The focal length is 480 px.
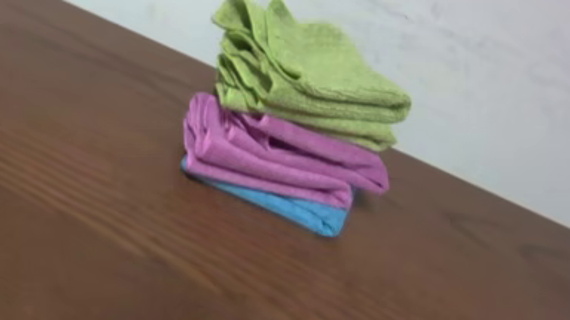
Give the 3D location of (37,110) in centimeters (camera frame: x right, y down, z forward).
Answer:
(-22.9, -4.7, 42.2)

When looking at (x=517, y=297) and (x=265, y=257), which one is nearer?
(x=265, y=257)

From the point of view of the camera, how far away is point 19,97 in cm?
42.7

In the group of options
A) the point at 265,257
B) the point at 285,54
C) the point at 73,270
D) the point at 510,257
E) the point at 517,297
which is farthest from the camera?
the point at 510,257

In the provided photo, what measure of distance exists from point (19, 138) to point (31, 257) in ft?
0.43

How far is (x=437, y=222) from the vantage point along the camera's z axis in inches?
21.36

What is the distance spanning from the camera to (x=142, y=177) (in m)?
0.41

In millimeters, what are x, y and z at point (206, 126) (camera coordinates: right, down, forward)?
(-70, -29, 419)

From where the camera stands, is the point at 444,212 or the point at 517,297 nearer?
the point at 517,297

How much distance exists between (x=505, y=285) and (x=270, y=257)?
25.5 cm

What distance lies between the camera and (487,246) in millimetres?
544

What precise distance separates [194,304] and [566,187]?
1.780ft

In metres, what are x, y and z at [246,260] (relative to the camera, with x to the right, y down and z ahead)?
(-0.031, 0.080, 0.379)

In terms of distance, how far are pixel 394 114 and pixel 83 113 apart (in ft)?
0.95

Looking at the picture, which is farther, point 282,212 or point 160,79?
point 160,79

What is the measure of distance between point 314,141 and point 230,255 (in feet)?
0.39

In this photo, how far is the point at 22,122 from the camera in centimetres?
40.0

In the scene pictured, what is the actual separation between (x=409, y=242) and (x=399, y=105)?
13.6 cm

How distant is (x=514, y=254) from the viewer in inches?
21.88

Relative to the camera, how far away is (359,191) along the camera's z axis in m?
0.53

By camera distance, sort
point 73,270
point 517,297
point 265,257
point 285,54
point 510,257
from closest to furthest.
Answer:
1. point 73,270
2. point 265,257
3. point 285,54
4. point 517,297
5. point 510,257

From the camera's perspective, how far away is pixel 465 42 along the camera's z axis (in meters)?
0.61

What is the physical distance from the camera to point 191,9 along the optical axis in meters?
0.64
